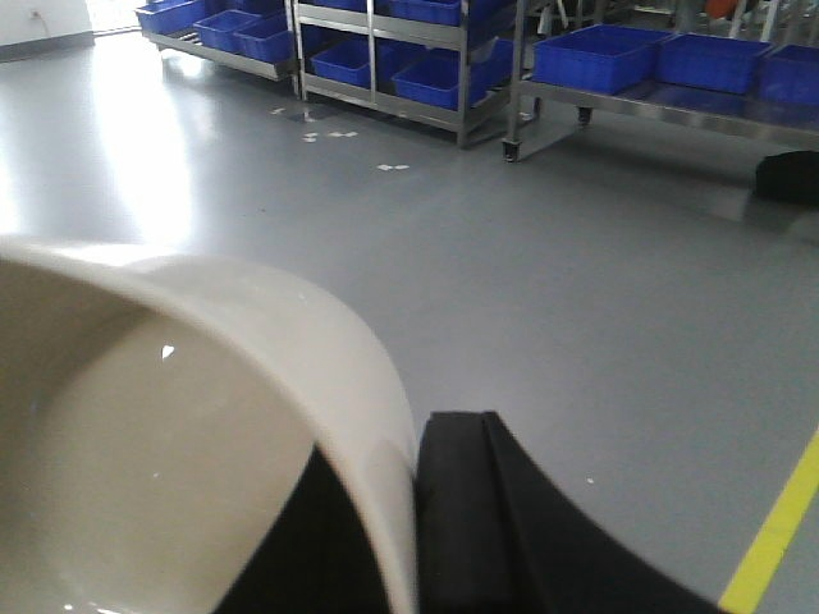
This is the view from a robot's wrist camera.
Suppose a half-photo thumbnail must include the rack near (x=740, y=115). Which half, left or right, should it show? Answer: right
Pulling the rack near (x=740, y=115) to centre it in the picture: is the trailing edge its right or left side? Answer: right
